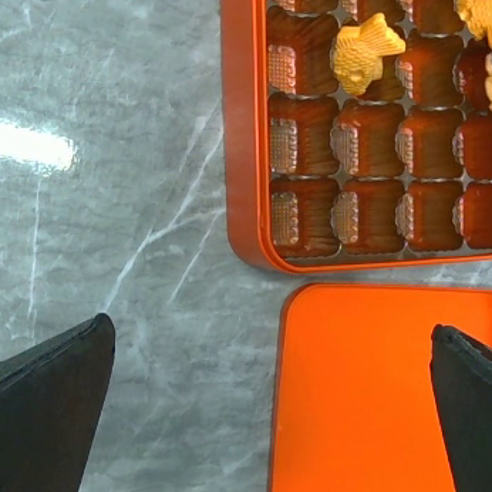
<question>Does the orange fish-shaped cookie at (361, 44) lie within pixel columns width / 2 to width?</question>
<answer>Yes</answer>
<question>With scissors working down from the picture's top, which of the orange fish-shaped cookie or the orange-red lid do they reach first?</question>
<answer>The orange fish-shaped cookie</answer>
